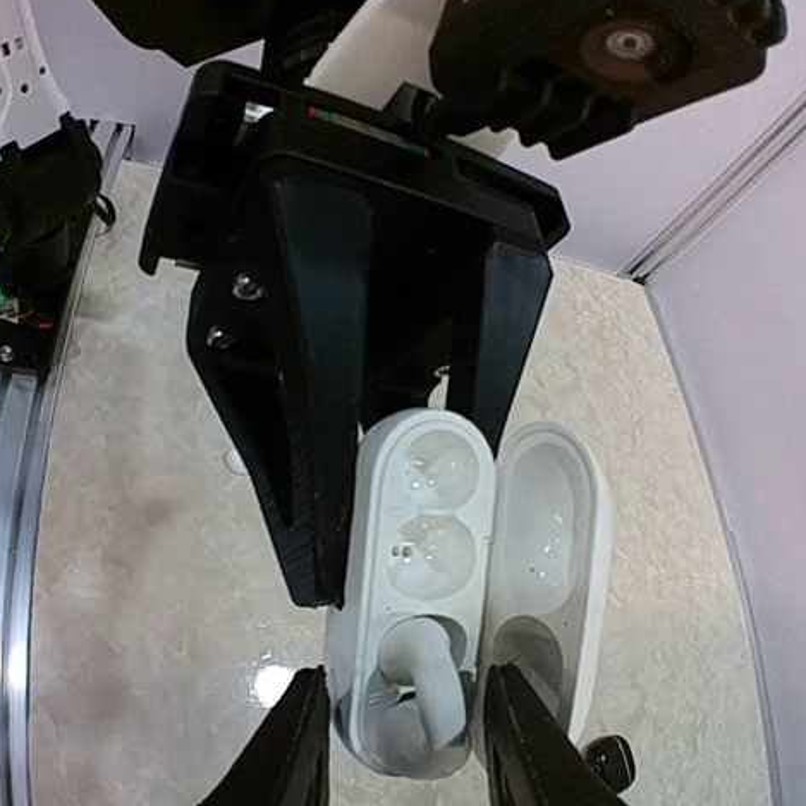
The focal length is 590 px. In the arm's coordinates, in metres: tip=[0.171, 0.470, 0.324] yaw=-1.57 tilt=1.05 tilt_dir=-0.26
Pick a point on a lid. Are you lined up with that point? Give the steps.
Lid: at (552, 535)
Spot straight below the gripper: (406, 693)
Error right in the image ≈ 0.015 m
Error up in the image ≈ 0.024 m
Image right, in the arm's axes = (cos(yaw), sin(yaw)) = (cos(-1.57), sin(-1.57)) = (0.001, -1.000)
Image up, in the arm's axes = (-sin(yaw), cos(yaw)) = (1.000, 0.001)
Move = error right × image right + error up × image up = 0.015 × (0.001, -1.000) + 0.024 × (1.000, 0.001) = (0.024, -0.015) m
New position = tip + move = (0.171, 0.470) + (0.024, -0.015) = (0.195, 0.455) m
Distance to move = √(0.024² + (-0.015)²) = 0.028 m
Lined up (within 0.02 m)? 0.028 ≥ 0.02, so no
